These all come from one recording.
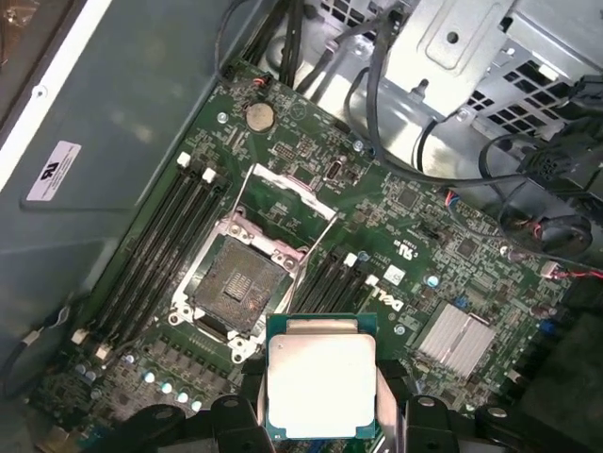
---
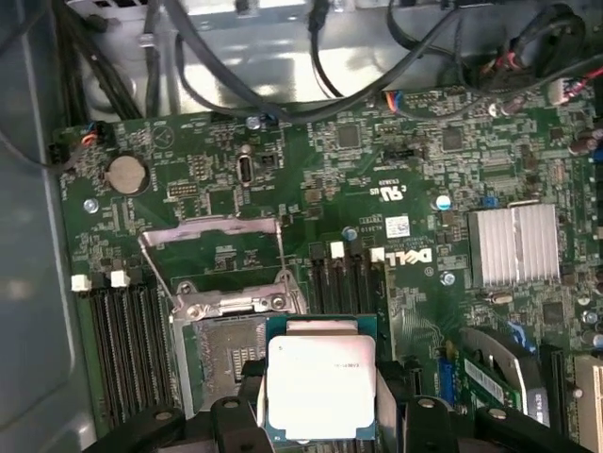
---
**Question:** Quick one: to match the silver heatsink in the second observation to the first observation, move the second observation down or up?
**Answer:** down

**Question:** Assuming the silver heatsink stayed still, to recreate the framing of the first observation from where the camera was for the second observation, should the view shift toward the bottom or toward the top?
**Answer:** toward the top

